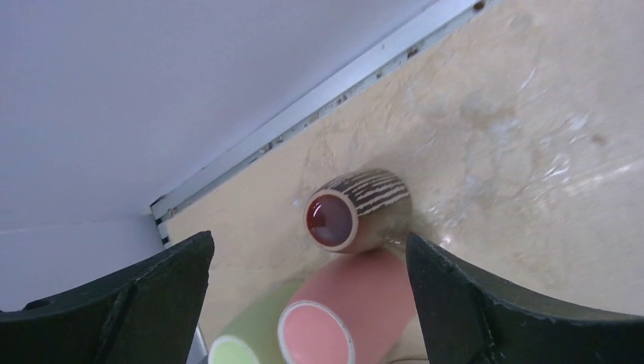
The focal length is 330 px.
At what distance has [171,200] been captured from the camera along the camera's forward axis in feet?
1.449

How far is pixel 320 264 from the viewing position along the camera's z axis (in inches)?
12.64

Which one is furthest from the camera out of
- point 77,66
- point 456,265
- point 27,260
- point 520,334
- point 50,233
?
point 50,233

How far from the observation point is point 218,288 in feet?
1.283

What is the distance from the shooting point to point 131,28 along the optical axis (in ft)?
0.597

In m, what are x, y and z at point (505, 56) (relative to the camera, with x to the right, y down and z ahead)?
(0.131, -0.094, 0.237)

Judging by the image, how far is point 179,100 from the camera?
0.258 meters

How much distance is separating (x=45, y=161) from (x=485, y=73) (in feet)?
1.154

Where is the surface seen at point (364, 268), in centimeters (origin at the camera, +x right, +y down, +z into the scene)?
(2.9, 6.3, 24.7)

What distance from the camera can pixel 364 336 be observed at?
206 millimetres

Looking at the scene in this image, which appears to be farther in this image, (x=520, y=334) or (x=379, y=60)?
(x=379, y=60)

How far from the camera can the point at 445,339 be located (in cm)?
10.0

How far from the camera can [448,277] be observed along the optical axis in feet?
0.319

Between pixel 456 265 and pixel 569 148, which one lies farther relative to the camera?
pixel 569 148

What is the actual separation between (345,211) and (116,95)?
17.7cm

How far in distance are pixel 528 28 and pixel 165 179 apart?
39.3 cm
